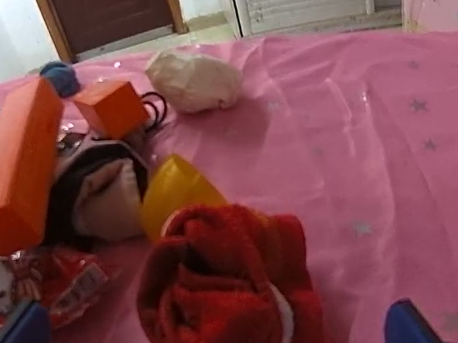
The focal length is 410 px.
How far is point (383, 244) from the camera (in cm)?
15.2
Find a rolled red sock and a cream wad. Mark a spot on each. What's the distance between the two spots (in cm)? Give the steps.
Rolled red sock: at (229, 294), depth ≈ 11.1 cm
Cream wad: at (194, 80), depth ≈ 22.5 cm
Difference in the image plane ≈ 9.5 cm
Depth difference = 22.5 − 11.1 = 11.4 cm
Distance = √(difference in the image plane² + depth difference²) = √(9.5² + 11.4²) = 14.8 cm
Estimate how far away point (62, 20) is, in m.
2.455
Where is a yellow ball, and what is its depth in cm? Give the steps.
Location: (178, 190)
Edges: (140, 208), (205, 175)
Apparent span = √((205 − 140)² + (208 − 175)²) = 73 px
Physical span ≈ 2.9 cm
Depth = focal length × physical span / apparent span = 410 × 2.9 / 73 = 16.3 cm
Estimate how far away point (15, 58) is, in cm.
248.0
